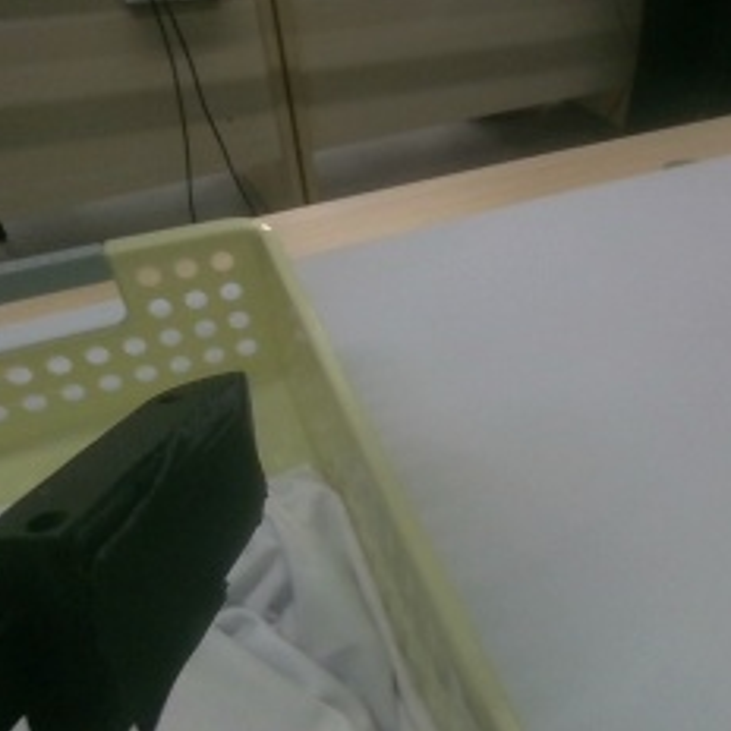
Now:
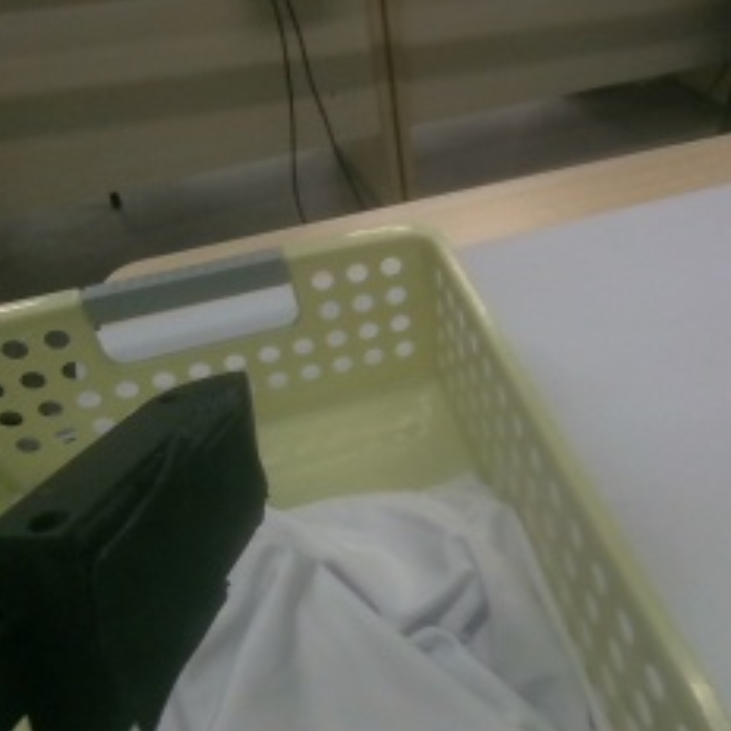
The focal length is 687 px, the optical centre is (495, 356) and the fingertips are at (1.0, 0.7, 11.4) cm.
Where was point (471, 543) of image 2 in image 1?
[278, 523]
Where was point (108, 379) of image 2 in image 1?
out of view
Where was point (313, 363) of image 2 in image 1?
[148, 364]
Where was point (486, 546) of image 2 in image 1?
[300, 527]
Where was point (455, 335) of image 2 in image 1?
[288, 329]
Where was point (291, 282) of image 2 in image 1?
[115, 278]
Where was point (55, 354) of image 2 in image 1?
out of view
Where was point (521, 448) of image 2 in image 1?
[340, 436]
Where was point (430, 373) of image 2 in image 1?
[276, 370]
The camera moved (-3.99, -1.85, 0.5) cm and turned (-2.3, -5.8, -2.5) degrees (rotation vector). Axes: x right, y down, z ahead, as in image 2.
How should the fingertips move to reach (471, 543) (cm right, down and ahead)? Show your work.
In image 1: (278, 523)
Lens distortion: small
With the camera's turn undone = (278, 523) rotated by (2.3, 5.8, 2.5) degrees = (348, 482)
Disparity in x = 348 − 471 = -123 px
Pixels from centre = 348 − 495 = -147 px
Depth = (focal length × move right − pixels from centre × move ahead) / disparity = (687 × (-3.99) − (-147) × 0.5) / (-123) = (-2741.13 − (-73.5)) / (-123) = -2667.63 / (-123) = 21.7 cm
Right of the camera = (x − centre x) × depth / focal length = (471 − 495) × 21.7 / 687 = -0.8 cm
Down from the camera = (y − centre y) × depth / focal length = (543 − 356) × 21.7 / 687 = 5.9 cm
Offset = (right, down, depth) − fingertips = (-0.8, 5.9, 21.7) − (1.0, 0.7, 11.4) = (-1.8, 5.2, 10.3) cm
Is that point where the fingertips would close? no
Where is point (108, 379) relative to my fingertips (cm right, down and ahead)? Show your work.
In image 1: out of view, so can't triangulate
Depth by eye ≈ 28.2 cm
Right of the camera = (x − centre x) × depth / focal length = (108 − 495) × 28.2 / 687 = -15.9 cm
Down from the camera = (y − centre y) × depth / focal length = (379 − 356) × 28.2 / 687 = 0.9 cm
Offset = (right, down, depth) − fingertips = (-15.9, 0.9, 28.2) − (1.0, 0.7, 11.4) = (-16.9, 0.2, 16.8) cm
Is that point where the fingertips would close? no
